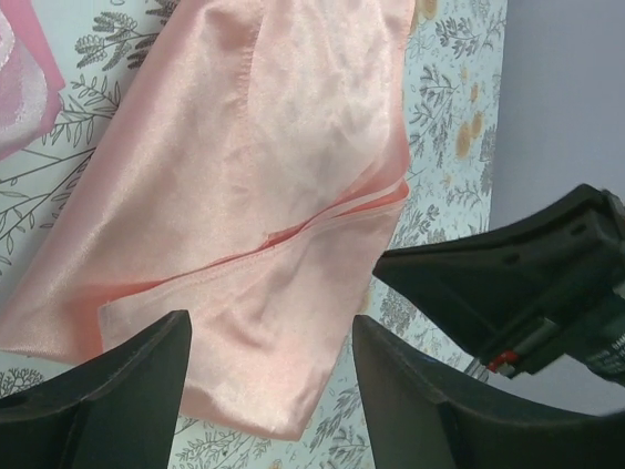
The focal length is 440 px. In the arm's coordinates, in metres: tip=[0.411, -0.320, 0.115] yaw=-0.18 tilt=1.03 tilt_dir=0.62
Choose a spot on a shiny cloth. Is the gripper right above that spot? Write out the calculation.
Shiny cloth: pixel (242, 191)
Spot straight below the gripper: (138, 283)
Error right in the picture ≈ 0.070 m
Error up in the picture ≈ 0.040 m
Picture right, in the arm's axes = (cos(yaw), sin(yaw)) = (cos(-0.18), sin(-0.18)) = (0.984, -0.179)
Picture up, in the arm's axes = (-sin(yaw), cos(yaw)) = (0.179, 0.984)
Move = error right · picture right + error up · picture up = 0.070 · (0.984, -0.179) + 0.040 · (0.179, 0.984) = (0.076, 0.027) m
Goal = tip + move = (0.411, -0.320) + (0.076, 0.027) = (0.487, -0.293) m
Distance to move = √(0.076² + 0.027²) = 0.081 m
Lined up (within 0.02 m)? 0.081 ≥ 0.02, so no
